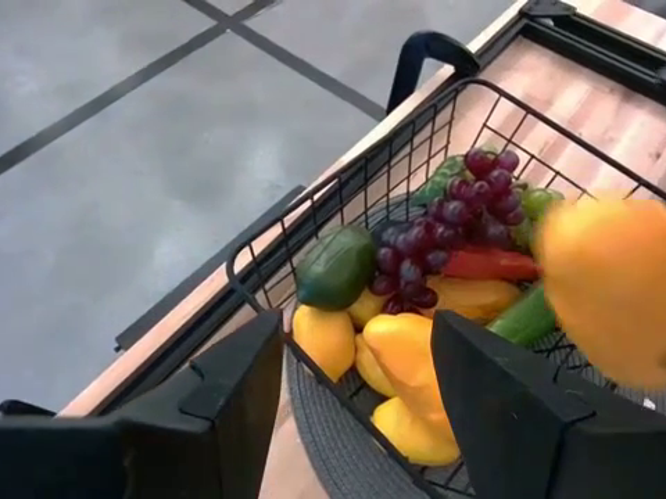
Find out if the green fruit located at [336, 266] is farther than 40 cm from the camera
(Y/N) N
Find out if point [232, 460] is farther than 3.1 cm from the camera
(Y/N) Y
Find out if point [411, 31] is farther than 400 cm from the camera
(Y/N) N
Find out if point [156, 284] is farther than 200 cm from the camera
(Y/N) N
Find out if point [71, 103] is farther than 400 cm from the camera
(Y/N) N
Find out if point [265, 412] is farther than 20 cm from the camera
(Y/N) N
